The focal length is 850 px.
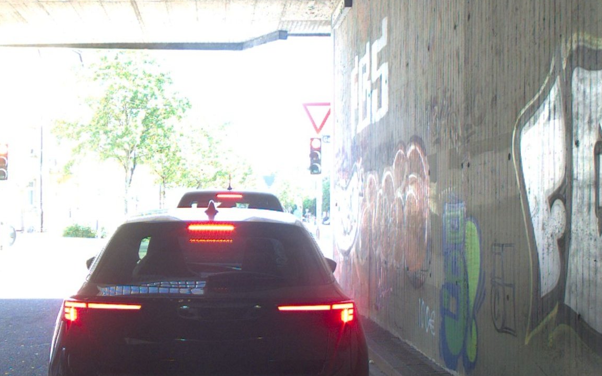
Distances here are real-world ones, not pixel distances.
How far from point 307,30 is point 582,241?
12.0m

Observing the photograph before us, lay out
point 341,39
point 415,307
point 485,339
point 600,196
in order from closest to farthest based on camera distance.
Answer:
point 600,196 → point 485,339 → point 415,307 → point 341,39

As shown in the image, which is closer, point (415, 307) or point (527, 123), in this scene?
point (527, 123)

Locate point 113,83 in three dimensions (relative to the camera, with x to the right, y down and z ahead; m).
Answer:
(-11.63, -6.18, 52.31)

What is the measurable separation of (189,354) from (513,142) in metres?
3.29

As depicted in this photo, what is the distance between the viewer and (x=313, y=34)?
1690 cm

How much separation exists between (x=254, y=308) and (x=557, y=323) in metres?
2.34

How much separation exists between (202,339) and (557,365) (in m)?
2.54

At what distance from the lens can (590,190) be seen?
16.9ft

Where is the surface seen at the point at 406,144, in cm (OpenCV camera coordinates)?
(123, -48, 999)

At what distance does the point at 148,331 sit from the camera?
4.25 metres

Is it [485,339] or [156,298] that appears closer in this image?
[156,298]

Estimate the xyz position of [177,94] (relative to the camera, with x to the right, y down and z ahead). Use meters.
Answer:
(-8.27, -5.98, 56.81)

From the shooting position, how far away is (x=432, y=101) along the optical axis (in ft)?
28.9

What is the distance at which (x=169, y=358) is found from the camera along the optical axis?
4.22 metres

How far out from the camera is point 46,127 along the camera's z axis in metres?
60.0

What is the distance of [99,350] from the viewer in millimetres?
4233

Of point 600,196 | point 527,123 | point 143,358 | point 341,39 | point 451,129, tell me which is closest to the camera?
point 143,358

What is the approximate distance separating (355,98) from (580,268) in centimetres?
861

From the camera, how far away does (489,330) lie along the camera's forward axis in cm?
698

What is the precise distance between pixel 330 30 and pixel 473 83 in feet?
31.5

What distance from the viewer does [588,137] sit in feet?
17.2

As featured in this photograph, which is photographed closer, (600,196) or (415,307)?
(600,196)
